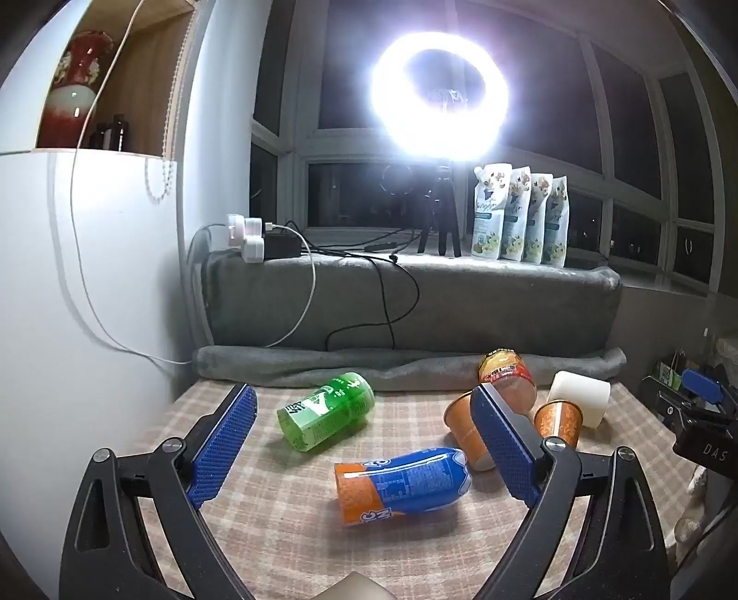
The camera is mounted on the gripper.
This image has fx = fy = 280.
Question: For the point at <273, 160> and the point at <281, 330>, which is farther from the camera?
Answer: point at <273, 160>

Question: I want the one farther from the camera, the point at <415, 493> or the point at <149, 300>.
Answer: point at <149, 300>

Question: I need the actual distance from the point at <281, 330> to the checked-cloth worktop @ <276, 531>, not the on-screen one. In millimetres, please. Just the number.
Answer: 330

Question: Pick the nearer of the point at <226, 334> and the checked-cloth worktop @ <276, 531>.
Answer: checked-cloth worktop @ <276, 531>

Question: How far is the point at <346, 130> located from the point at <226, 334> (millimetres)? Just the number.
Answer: 972

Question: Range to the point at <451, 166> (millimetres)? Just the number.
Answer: 490

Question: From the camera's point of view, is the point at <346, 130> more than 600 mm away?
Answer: Yes.

